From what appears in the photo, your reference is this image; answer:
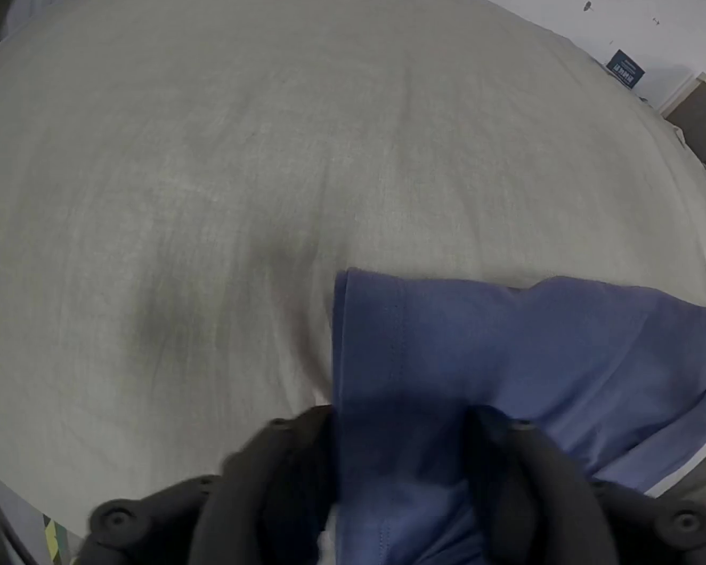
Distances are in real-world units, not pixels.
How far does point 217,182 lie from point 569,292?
0.20m

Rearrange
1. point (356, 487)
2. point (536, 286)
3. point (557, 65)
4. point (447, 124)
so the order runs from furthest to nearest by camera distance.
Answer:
point (557, 65) > point (447, 124) > point (536, 286) > point (356, 487)

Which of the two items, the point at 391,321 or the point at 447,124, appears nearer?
the point at 391,321

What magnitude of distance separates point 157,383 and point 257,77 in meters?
0.20

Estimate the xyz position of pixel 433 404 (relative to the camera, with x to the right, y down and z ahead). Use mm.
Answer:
(33, 53, 120)

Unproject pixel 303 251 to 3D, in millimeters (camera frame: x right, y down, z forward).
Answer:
(-22, -14, 135)

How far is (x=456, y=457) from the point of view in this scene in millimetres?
111

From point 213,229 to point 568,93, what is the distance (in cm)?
48.8

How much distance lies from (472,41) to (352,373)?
1.363 feet

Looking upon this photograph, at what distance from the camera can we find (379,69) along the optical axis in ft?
0.68

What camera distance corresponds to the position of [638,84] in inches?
25.58

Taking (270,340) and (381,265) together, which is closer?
(270,340)

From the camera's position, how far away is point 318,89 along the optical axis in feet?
0.60

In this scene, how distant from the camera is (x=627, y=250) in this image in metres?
0.20

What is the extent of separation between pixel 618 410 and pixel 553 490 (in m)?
0.16

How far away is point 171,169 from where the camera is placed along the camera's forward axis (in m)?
0.14

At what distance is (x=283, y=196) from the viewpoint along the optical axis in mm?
144

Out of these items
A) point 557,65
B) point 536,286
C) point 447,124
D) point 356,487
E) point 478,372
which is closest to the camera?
point 356,487

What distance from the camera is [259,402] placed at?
0.354ft

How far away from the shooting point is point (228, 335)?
0.12 m

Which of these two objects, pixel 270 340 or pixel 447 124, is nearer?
pixel 270 340

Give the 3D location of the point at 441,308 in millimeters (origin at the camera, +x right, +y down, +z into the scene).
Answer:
(40, 12, 131)

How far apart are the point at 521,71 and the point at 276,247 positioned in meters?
0.39
